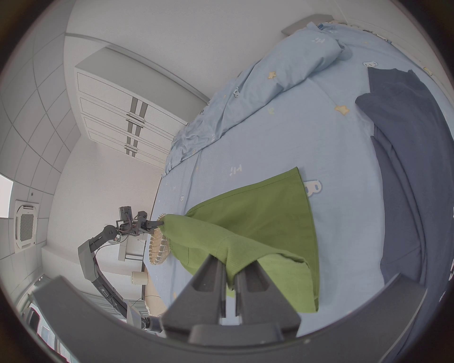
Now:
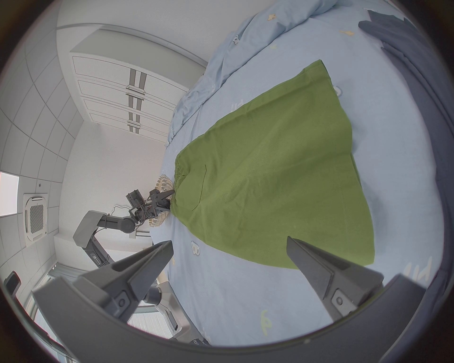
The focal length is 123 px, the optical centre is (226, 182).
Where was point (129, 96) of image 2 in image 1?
[129, 122]
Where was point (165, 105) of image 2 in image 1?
[164, 135]
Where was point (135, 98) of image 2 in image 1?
[134, 124]
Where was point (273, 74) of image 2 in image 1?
[269, 148]
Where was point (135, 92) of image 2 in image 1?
[135, 119]
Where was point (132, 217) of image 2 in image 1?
moved
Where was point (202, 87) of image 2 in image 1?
[203, 133]
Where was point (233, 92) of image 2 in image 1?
[232, 151]
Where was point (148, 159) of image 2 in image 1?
[142, 182]
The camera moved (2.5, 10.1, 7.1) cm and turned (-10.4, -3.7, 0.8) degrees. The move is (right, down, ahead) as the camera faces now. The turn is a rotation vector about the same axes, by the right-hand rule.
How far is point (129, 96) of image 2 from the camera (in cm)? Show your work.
In image 1: (129, 122)
Lens distortion: too large to triangulate
Estimated depth ≈ 105.2 cm
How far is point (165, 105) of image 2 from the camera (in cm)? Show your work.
In image 1: (164, 135)
Lens distortion: too large to triangulate
Estimated depth ≈ 127.7 cm
